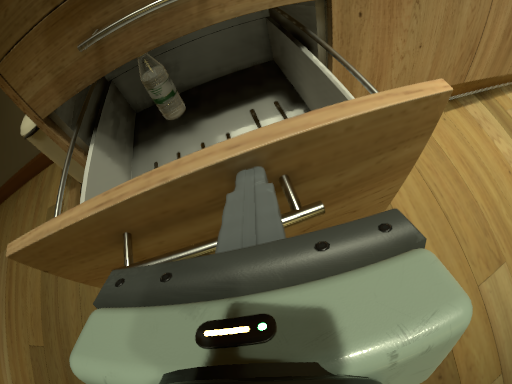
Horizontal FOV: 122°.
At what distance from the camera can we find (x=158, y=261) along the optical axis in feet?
0.607

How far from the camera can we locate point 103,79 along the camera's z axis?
1.719ft

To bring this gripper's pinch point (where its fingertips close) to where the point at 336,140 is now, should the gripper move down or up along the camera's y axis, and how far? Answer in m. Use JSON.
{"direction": "up", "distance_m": 0.034}

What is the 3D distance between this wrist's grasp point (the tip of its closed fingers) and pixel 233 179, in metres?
0.016

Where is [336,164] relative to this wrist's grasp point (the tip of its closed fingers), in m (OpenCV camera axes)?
(0.076, -0.018, 0.028)

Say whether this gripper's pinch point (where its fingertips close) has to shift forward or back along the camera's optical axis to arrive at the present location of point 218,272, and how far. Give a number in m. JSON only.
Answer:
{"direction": "back", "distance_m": 0.117}

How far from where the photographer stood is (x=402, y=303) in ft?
0.134

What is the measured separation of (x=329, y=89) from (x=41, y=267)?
1.677 feet

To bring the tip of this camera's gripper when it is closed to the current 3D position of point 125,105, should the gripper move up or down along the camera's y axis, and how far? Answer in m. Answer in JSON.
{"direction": "up", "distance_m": 0.238}

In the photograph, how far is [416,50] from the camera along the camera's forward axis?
397 millimetres

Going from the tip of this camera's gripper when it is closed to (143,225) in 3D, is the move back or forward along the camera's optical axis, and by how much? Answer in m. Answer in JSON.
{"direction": "forward", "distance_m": 0.020}

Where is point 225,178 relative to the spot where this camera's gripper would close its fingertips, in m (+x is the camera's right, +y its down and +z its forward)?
(-0.022, -0.003, -0.002)

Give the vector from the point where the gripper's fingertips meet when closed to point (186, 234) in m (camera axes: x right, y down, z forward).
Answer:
(-0.072, 0.052, 0.060)

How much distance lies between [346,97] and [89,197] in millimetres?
445

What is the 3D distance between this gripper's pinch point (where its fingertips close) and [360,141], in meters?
0.100

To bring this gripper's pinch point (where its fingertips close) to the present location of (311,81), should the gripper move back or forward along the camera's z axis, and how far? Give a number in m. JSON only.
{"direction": "forward", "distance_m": 0.241}

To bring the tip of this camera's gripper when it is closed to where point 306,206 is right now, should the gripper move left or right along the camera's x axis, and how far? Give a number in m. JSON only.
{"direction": "right", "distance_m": 0.041}

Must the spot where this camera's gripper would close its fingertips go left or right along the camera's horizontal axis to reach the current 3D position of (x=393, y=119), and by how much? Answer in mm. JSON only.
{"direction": "right", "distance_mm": 120}

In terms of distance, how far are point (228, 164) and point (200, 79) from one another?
565 millimetres

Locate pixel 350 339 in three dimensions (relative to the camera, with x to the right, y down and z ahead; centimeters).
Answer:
(1.8, 2.9, 3.8)
